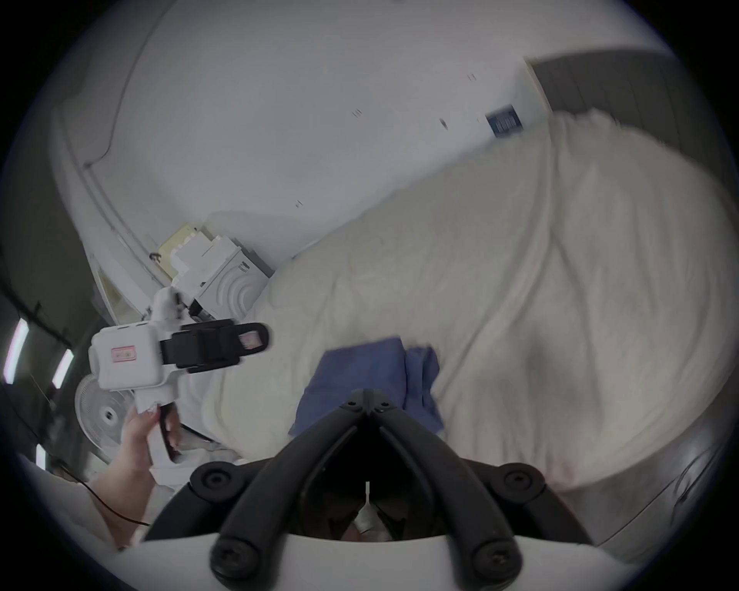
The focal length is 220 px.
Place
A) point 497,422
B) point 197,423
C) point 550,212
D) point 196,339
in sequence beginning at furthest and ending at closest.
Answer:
point 197,423, point 550,212, point 497,422, point 196,339

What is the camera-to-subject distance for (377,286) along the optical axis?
52.2cm

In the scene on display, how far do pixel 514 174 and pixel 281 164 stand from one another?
121.9 centimetres

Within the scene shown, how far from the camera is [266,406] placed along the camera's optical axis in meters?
0.47

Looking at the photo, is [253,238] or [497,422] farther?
[253,238]

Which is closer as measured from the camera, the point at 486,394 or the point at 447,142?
the point at 486,394

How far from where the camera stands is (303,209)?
1299mm

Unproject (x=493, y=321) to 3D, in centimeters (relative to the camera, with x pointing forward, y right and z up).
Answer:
(28.0, 17.7, -3.6)

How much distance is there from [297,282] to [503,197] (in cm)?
84.2

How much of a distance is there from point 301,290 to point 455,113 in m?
1.12

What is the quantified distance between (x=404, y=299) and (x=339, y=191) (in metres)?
1.00

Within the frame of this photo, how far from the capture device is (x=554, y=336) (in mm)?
207

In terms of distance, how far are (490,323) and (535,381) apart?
110 mm

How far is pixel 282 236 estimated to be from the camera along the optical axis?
1.46 meters

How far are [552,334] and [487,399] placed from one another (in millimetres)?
117

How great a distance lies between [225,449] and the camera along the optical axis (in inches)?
47.66

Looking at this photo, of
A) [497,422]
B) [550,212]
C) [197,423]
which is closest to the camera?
[497,422]

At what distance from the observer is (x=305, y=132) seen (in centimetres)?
95.5

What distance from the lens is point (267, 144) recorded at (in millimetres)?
1012

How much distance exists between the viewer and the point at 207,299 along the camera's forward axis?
1123 millimetres

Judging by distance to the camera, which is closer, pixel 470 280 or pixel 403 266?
pixel 470 280

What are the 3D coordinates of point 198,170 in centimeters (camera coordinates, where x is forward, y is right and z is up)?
(112.9, -129.4, 94.4)

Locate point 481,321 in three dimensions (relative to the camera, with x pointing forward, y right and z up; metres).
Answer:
(0.296, 0.166, -0.037)
